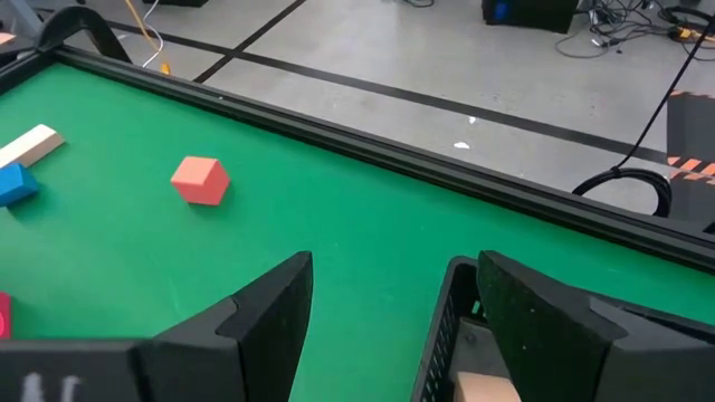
Input: Moving the red bar block at (6, 319) away from the photo's centre by pulling: which side is the puller on, right or left?
A: left
B: right
Output: A
Input: Which horizontal direction in the image must a gripper holding the red bar block at (6, 319) go to deliver it to the pink cube at (199, 179), left or right?
A: left
B: right
Output: B
Input: If the pink cube at (199, 179) is the target, which direction of camera turn would correct the aim, left or right?
A: right
B: left
Output: B
